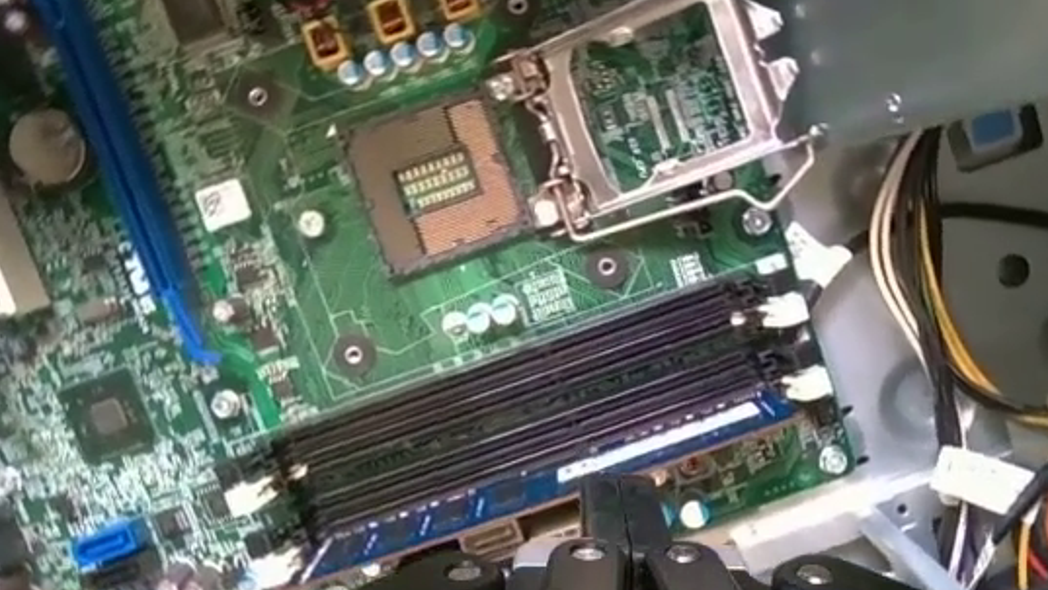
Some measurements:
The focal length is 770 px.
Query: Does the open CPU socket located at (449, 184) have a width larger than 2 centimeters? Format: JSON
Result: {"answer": true}
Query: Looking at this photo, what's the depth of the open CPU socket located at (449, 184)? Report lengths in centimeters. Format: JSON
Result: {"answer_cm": 21.1}
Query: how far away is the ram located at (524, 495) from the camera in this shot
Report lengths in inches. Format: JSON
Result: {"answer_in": 7.6}
